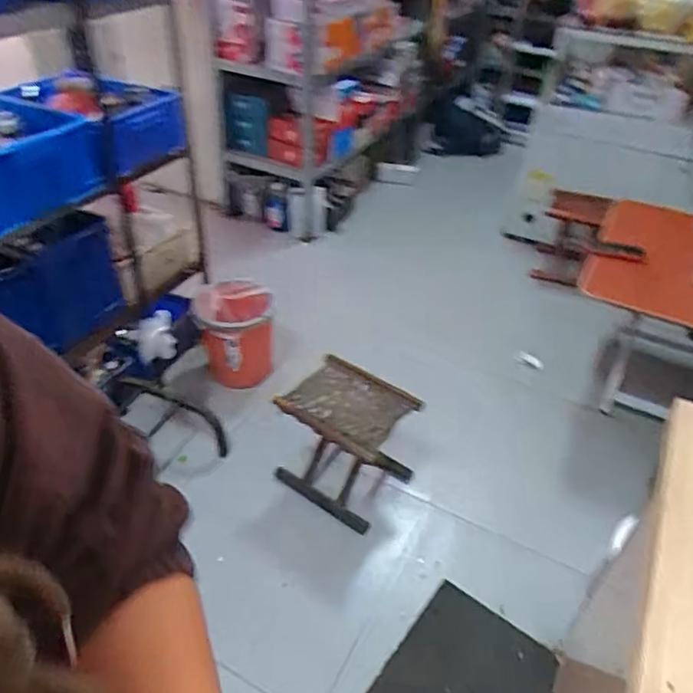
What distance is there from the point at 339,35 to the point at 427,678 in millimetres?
2214

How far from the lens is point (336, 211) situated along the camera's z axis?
251.1 cm

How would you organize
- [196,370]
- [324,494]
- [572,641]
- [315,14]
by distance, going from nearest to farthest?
[572,641], [324,494], [196,370], [315,14]

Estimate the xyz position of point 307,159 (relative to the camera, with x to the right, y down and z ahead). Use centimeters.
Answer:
(-16.3, -79.1, 245.1)

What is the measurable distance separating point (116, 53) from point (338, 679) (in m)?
2.234

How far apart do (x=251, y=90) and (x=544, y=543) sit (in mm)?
2018

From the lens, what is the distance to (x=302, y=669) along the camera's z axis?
1.208 metres

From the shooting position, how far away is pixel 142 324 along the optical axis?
1.426 meters

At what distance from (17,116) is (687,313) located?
6.220ft

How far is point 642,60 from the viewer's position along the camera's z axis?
7.949ft

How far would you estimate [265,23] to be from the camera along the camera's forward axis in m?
2.169

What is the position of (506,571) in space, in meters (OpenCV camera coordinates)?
(0.372, 0.524, 1.353)

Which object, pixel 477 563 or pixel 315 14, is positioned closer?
pixel 477 563

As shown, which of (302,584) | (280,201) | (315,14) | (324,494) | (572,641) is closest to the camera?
(572,641)

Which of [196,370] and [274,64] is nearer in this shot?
[196,370]

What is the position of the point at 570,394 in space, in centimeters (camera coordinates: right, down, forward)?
(77.3, 16.5, 200.3)

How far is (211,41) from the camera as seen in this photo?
2.265 m

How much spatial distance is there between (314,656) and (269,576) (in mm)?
217

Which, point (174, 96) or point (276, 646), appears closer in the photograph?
point (276, 646)

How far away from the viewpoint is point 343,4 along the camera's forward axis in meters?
2.085

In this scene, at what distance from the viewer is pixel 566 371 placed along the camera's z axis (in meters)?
2.022

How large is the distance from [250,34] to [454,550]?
6.382ft

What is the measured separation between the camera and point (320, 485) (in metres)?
1.526
